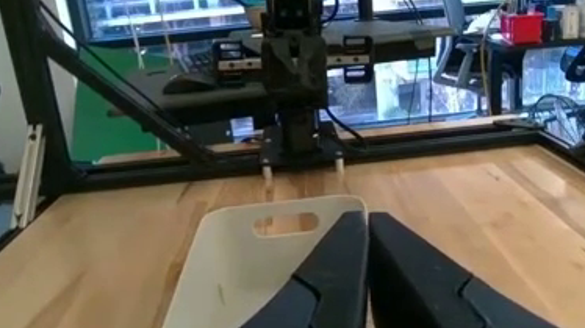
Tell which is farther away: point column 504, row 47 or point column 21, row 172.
Point column 504, row 47
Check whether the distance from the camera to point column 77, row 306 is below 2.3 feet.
Yes
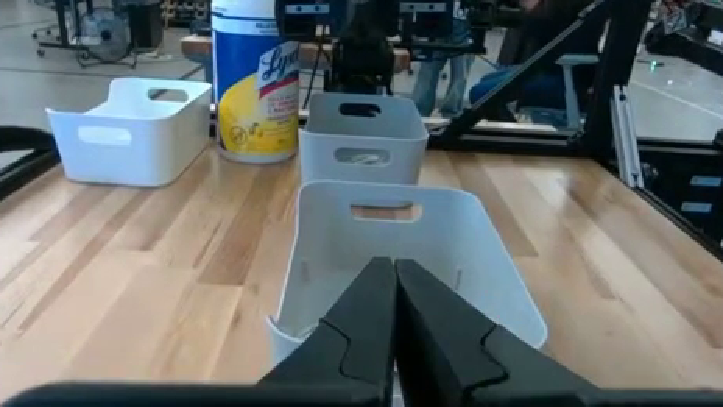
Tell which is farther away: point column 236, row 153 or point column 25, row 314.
Point column 236, row 153
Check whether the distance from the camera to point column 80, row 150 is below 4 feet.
Yes
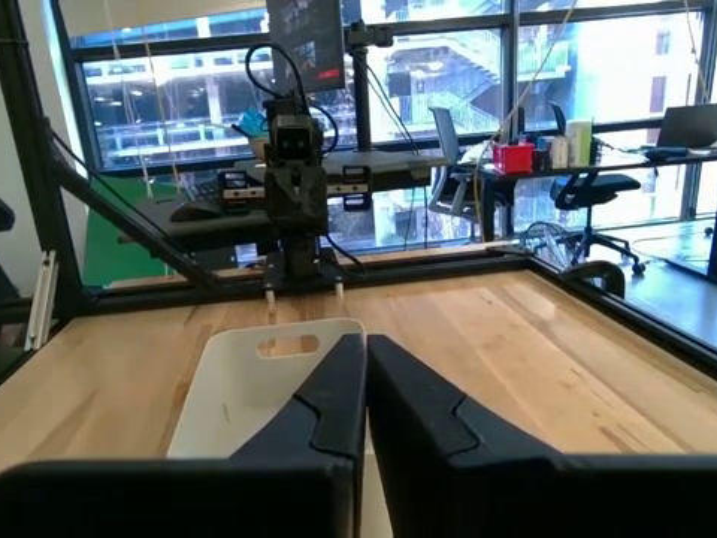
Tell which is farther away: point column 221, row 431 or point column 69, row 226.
Point column 69, row 226
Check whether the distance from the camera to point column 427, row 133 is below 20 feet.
Yes
